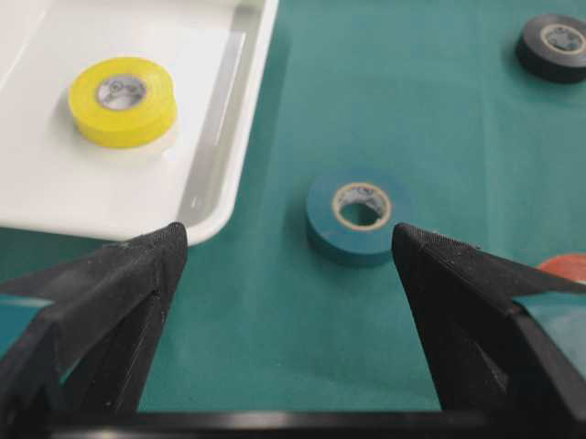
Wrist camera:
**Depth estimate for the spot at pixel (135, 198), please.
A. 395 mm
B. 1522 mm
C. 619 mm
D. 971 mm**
A

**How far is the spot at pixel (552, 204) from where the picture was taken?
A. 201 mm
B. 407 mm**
B

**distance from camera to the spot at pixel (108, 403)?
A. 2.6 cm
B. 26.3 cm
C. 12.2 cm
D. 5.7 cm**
C

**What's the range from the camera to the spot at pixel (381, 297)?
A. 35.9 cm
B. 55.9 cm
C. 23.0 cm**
A

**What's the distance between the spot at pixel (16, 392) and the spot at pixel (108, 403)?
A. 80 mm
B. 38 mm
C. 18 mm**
B

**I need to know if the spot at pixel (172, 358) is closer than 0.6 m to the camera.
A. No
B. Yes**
B

